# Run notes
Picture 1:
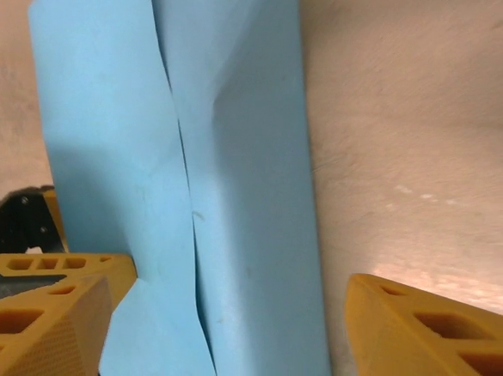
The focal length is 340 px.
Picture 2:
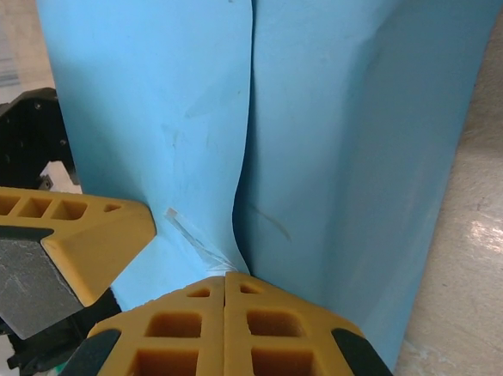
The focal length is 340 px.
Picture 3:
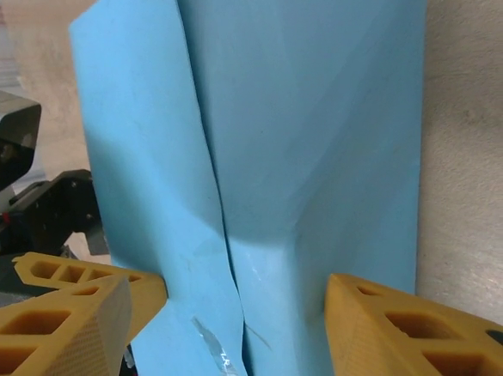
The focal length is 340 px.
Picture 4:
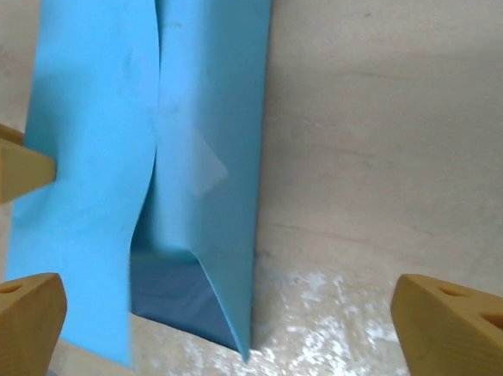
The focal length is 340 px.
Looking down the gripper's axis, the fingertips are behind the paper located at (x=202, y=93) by 9.2cm.
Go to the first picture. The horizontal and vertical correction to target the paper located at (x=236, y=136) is 0.3cm to the right and 2.6cm up.
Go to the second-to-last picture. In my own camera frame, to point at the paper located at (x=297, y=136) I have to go up.
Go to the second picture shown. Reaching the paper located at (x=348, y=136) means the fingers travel 2.1cm to the right, 5.1cm up and 1.4cm back.
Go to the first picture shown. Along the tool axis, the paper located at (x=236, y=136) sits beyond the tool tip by 5.1cm.
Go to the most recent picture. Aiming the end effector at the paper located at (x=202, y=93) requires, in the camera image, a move up.
